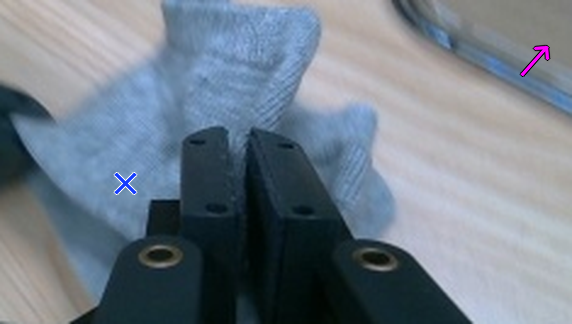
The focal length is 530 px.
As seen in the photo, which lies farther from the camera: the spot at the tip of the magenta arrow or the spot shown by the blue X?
The spot at the tip of the magenta arrow sits farther back.
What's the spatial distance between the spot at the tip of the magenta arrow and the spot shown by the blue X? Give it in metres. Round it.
About 0.15m apart.
